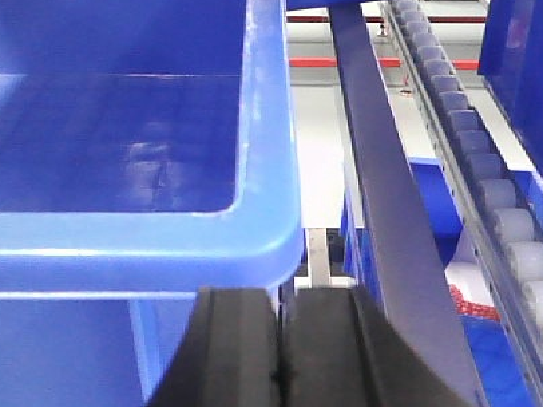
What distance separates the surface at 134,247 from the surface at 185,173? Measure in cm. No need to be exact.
32 centimeters

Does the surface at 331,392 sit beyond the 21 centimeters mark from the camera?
no

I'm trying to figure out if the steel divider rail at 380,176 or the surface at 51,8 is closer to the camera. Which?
the steel divider rail at 380,176

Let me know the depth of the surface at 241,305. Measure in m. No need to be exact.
0.10 meters

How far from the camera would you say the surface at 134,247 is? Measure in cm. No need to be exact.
16 centimeters

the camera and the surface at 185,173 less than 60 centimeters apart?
yes

